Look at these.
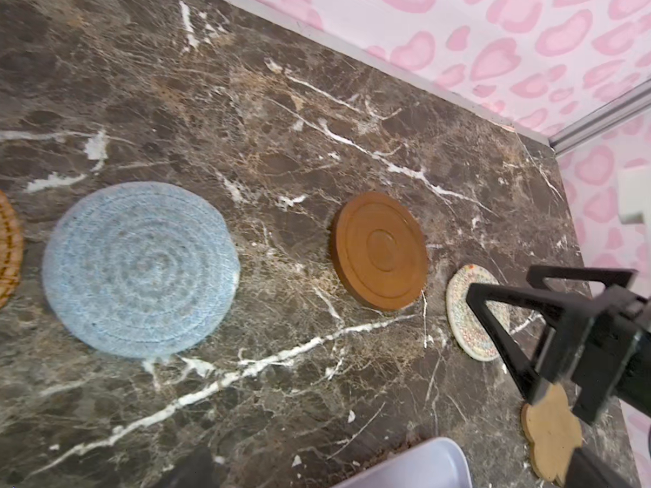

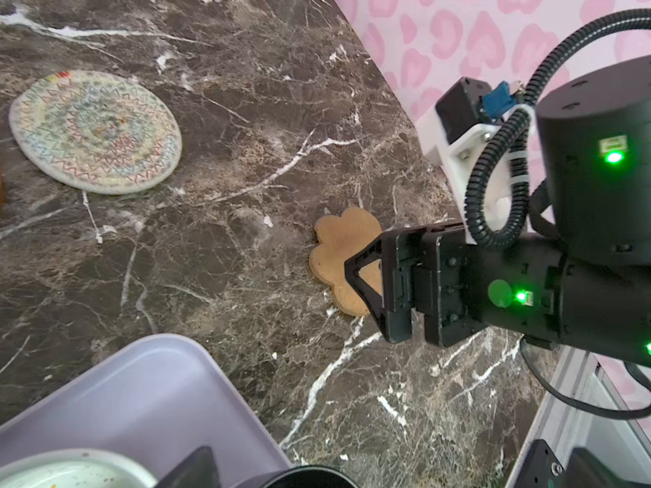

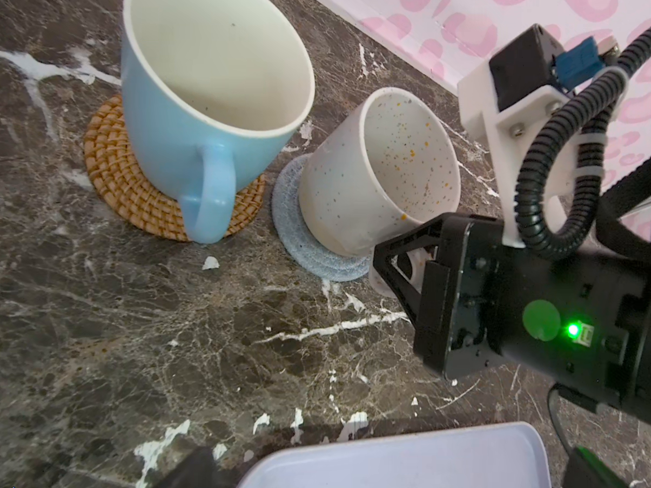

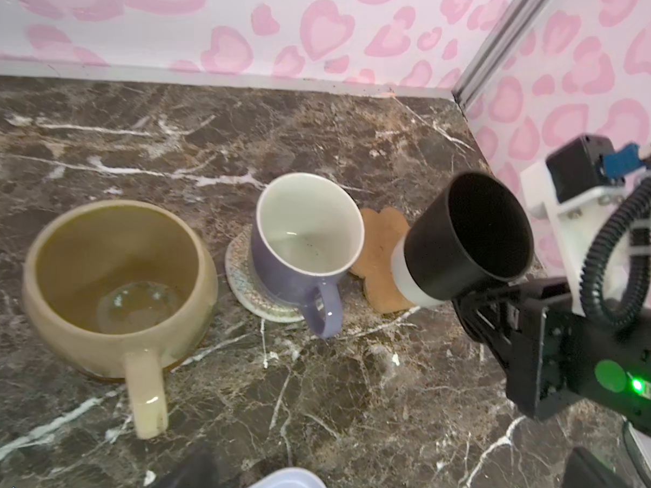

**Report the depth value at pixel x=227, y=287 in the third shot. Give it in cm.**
It's 25.7 cm away.

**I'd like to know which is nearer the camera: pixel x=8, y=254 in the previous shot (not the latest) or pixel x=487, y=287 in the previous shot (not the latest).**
The closer one is pixel x=487, y=287 in the previous shot (not the latest).

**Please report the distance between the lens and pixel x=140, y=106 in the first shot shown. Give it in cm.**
Its depth is about 28.9 cm.

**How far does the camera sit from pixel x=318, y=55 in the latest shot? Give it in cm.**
It's 50.9 cm away.

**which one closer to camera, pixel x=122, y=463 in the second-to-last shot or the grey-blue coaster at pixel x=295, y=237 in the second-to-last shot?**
That's pixel x=122, y=463 in the second-to-last shot.

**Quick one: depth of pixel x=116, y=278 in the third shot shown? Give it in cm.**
Somewhere near 23.1 cm.

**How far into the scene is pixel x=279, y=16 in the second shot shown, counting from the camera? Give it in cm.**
About 48.8 cm from the camera.

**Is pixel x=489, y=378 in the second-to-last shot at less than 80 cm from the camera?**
yes

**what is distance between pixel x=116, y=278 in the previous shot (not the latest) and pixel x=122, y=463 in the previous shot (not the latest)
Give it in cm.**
Just about 9.2 cm.

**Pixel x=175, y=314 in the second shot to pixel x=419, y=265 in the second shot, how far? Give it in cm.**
~19.2 cm

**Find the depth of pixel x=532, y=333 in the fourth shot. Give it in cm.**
It's roughly 17.9 cm from the lens.

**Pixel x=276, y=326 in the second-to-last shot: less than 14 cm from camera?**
no

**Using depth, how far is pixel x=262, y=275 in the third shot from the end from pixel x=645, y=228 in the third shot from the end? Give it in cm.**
The distance is about 28.4 cm.

